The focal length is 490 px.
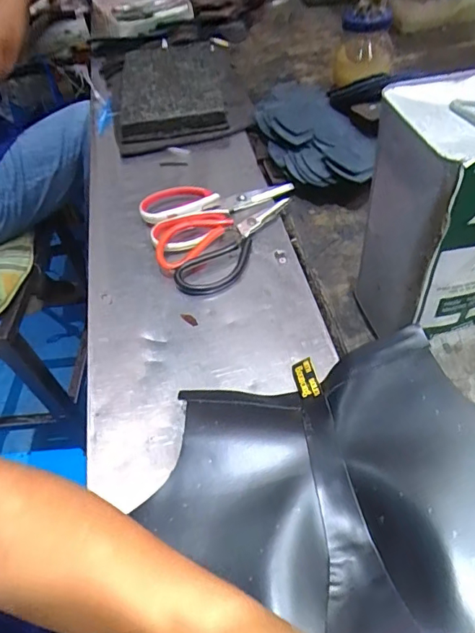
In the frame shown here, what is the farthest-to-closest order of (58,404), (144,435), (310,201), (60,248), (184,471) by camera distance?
1. (60,248)
2. (58,404)
3. (310,201)
4. (144,435)
5. (184,471)

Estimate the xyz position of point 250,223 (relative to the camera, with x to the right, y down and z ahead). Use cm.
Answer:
(1.6, -11.4, 60.4)

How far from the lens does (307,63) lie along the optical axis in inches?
34.23

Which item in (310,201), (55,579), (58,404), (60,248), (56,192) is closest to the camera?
(55,579)

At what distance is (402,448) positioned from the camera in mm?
376

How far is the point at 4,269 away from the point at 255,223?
0.621 meters

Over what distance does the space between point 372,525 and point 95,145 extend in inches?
26.44

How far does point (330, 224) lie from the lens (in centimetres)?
61.1

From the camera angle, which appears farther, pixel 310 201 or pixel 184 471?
pixel 310 201

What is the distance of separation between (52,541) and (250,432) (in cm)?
20.0

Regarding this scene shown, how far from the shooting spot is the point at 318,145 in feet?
2.044

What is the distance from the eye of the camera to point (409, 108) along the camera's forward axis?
346 millimetres

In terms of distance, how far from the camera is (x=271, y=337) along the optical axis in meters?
0.501

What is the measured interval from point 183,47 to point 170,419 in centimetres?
64.2

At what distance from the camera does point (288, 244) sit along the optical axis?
588 mm

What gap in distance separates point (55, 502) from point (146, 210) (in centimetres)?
44.0

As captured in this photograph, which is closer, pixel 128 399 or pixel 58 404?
pixel 128 399

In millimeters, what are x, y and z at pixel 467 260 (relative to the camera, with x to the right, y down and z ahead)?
(175, -43, 374)

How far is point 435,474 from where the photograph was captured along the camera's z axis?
1.159ft

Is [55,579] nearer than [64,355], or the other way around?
[55,579]

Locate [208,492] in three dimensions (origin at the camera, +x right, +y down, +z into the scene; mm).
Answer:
(-23, 139, 388)

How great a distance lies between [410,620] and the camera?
0.310 meters

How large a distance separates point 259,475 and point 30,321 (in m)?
1.410
